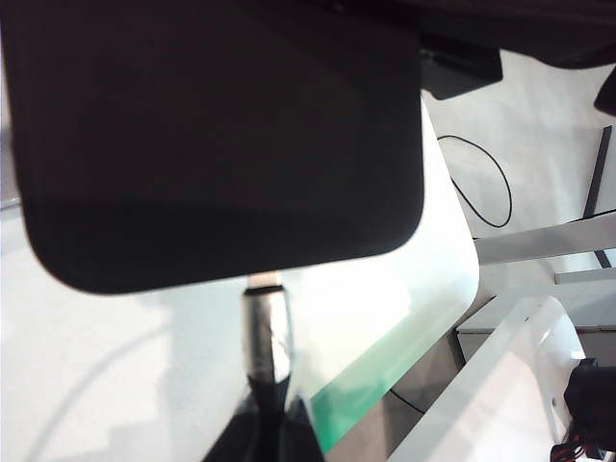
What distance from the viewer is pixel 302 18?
0.274 ft

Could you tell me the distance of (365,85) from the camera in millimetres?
91

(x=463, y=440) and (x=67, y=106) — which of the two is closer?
(x=67, y=106)

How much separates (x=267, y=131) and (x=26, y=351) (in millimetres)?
160

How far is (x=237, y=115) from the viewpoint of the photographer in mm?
79

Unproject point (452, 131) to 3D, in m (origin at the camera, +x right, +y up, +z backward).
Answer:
(0.542, 0.400, -1.738)

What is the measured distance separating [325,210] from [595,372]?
0.337m

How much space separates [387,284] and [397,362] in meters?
0.057

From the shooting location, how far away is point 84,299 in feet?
0.640

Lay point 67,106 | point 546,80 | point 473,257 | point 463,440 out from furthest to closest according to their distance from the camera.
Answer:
point 546,80 → point 473,257 → point 463,440 → point 67,106

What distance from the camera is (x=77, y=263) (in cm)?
7.0

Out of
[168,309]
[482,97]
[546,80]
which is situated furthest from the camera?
[546,80]

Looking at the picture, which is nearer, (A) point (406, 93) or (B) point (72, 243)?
(B) point (72, 243)

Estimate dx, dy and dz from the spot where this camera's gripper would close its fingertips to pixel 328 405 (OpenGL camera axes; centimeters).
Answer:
(1.7, -7.1, -18.0)

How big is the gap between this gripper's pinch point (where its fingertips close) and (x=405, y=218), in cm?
5.0

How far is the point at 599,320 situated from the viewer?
1.265m

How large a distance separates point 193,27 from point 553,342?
0.352m

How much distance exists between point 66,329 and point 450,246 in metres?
0.308

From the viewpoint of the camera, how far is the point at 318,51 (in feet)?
0.278

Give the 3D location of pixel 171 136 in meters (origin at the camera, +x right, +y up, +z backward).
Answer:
(-0.024, 0.016, -0.074)

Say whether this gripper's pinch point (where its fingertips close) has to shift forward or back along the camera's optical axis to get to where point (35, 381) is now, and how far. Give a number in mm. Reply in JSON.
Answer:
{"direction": "forward", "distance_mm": 83}

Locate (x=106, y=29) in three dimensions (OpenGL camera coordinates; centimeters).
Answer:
(-3.3, 3.2, -6.9)

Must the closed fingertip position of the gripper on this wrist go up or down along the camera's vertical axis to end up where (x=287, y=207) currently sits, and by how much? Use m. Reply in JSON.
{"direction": "up", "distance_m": 0.043}

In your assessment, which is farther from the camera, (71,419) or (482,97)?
(482,97)

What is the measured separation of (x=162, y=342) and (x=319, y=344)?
10.1cm

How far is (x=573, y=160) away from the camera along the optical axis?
8.470ft

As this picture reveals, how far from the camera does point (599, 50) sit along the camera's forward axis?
9.9 cm
